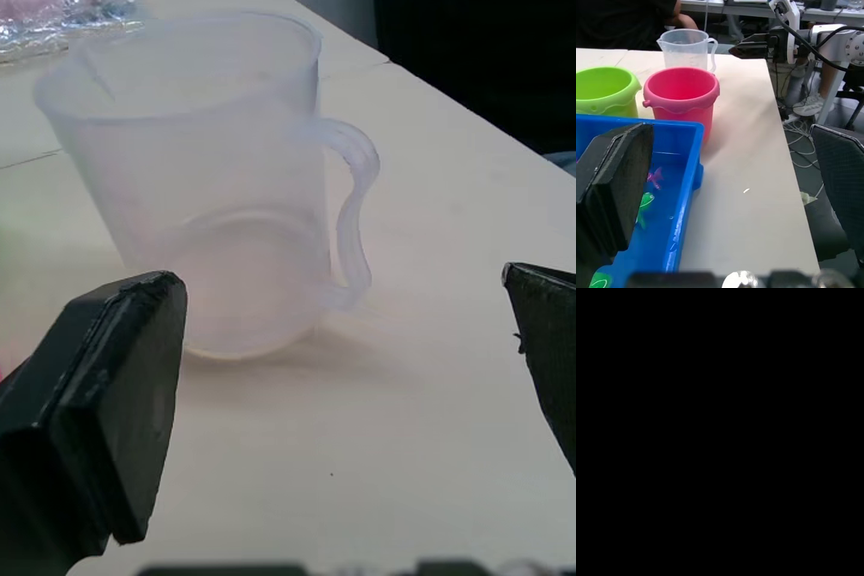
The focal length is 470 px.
Estimate how far from the lens the spot at 146,520 is. In cm, please. Round it.
7cm
Which of the spot at 439,107 and the spot at 156,438 is at the front, depth-wise?
The spot at 156,438
Compute the depth of the spot at 107,533 in camera coordinates. In cm, please. Round it.
7cm
I want to know how far the spot at 386,362 is from the spot at 146,520. In cm, please. Round it.
13cm
Ranking the spot at 167,419 and the spot at 386,362 by distance from the camera, which comes out farther?
The spot at 386,362
Can you tell how far the spot at 552,281 is from the camera, in cm? Round it.
8cm
Next, the distance between the spot at 156,438 and the spot at 552,281. In cm, please. Round it.
7cm
